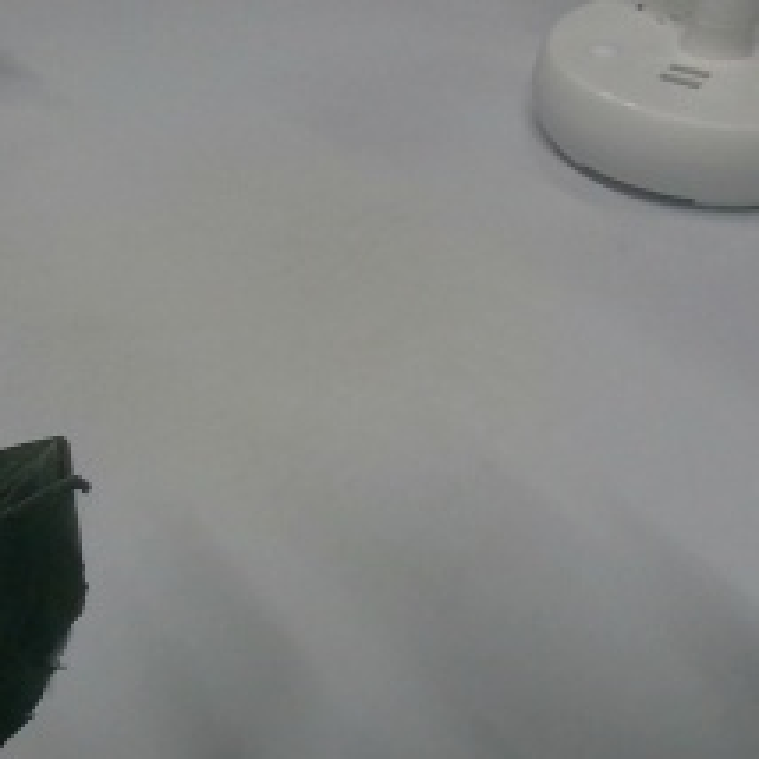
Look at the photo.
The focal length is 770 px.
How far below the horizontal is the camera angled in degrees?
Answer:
Roughly 45 deg
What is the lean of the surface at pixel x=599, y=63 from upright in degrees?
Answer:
Roughly 88 deg
